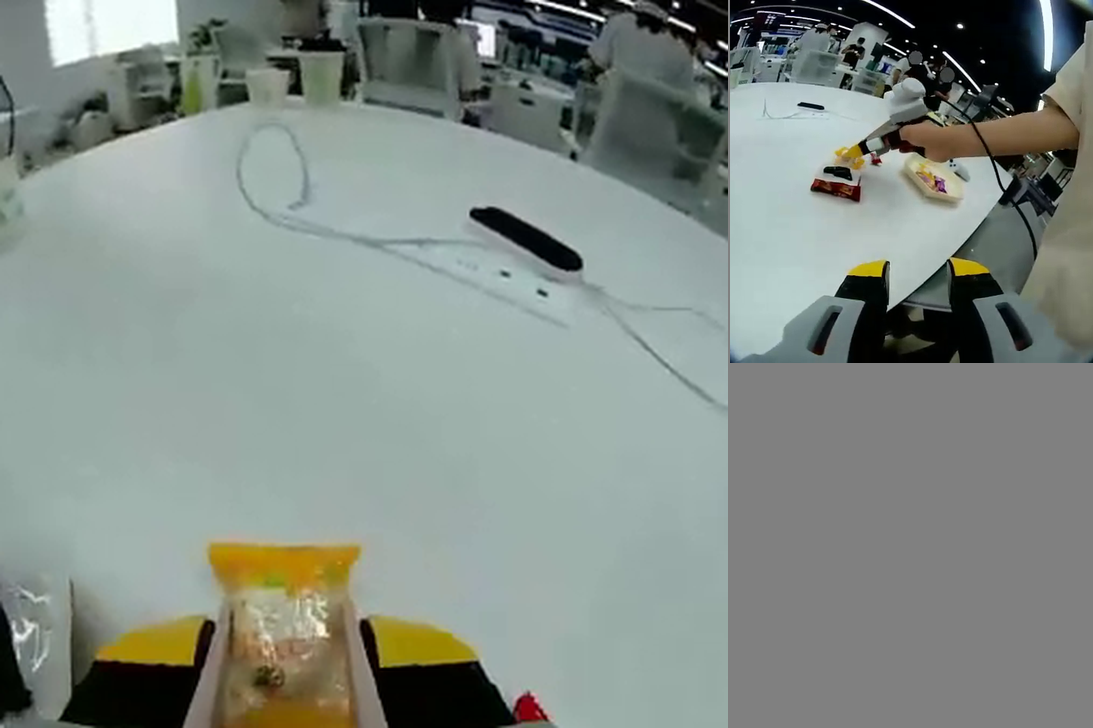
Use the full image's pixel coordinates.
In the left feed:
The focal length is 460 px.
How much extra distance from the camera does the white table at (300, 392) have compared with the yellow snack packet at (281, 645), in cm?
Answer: 12.2 cm.
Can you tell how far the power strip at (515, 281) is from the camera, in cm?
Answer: 34.5 cm.
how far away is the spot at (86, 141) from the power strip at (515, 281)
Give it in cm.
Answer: 459.4 cm.
